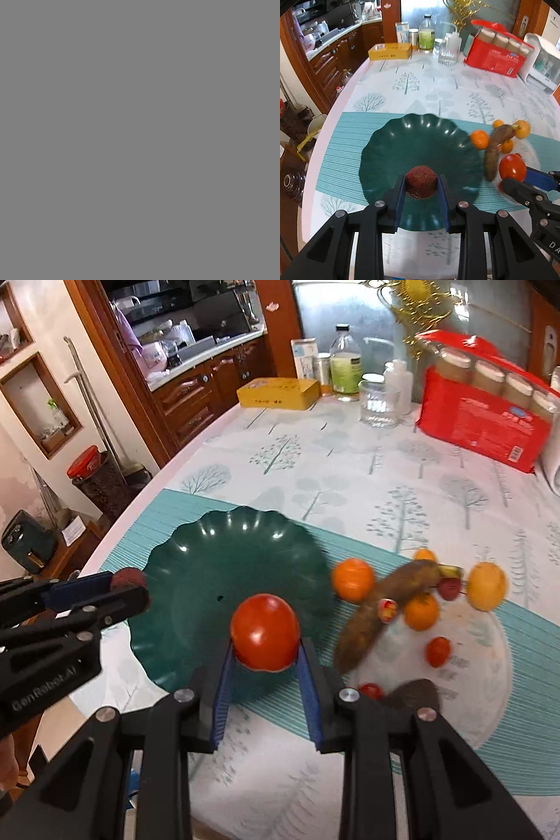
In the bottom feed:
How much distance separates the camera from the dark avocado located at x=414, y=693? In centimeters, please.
17.4
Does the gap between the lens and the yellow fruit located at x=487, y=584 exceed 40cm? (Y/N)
N
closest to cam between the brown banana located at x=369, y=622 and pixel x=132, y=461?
brown banana located at x=369, y=622
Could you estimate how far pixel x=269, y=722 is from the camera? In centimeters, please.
21.9
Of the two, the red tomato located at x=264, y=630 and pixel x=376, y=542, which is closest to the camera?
red tomato located at x=264, y=630
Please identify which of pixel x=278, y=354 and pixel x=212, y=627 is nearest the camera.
pixel x=212, y=627
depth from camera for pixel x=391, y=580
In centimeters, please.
23.6
